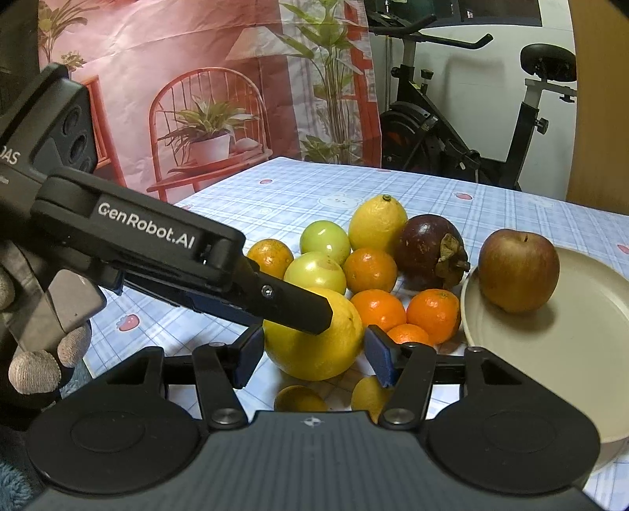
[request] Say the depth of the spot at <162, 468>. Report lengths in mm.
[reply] 38
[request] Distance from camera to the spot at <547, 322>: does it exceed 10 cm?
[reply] yes
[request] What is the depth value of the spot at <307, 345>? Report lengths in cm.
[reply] 13.0
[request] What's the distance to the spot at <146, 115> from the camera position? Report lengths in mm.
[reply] 732
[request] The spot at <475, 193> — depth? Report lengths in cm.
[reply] 39.3
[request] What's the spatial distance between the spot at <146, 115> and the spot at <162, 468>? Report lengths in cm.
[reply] 97.8
